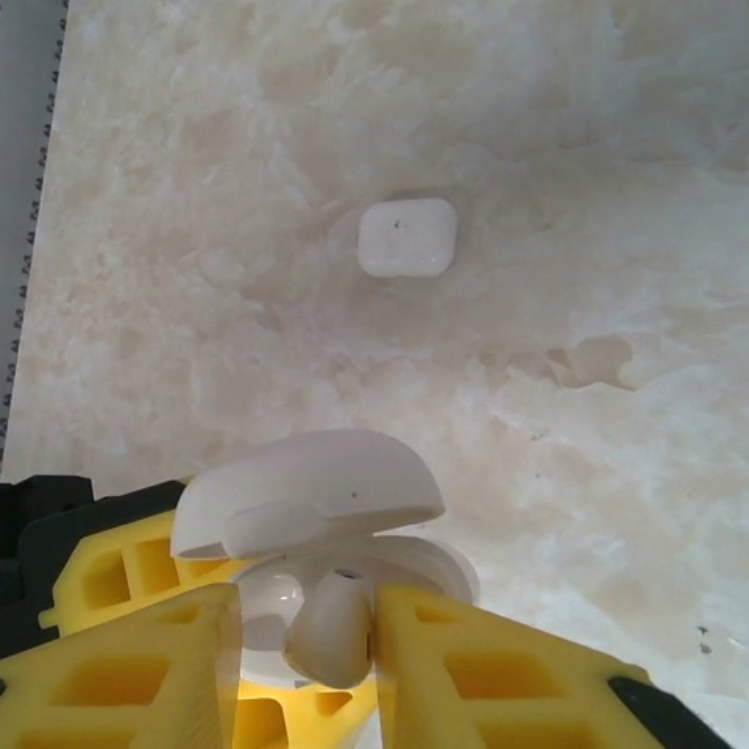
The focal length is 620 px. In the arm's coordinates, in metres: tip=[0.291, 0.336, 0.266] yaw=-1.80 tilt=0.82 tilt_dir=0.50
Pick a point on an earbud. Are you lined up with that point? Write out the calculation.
Earbud: at (331, 637)
Where the gripper would land if it went straight down: (307, 613)
Error right in the picture: about 0.005 m
Error up in the picture: about -0.003 m
Picture right, in the arm's axes = (cos(yaw), sin(yaw)) = (cos(-1.80), sin(-1.80)) = (-0.227, -0.974)
Picture up, in the arm's axes = (-sin(yaw), cos(yaw)) = (0.974, -0.227)
Move = error right * picture right + error up * picture up = 0.005 * (-0.227, -0.974) + (-0.003) * (0.974, -0.227) = (-0.004, -0.004) m
New position = tip + move = (0.291, 0.336) + (-0.004, -0.004) = (0.287, 0.332) m
Length of the move = sqrt((-0.004)^2 + (-0.004)^2) = 0.006 m
Lined up (within 0.02 m)? 0.006 < 0.02, so yes
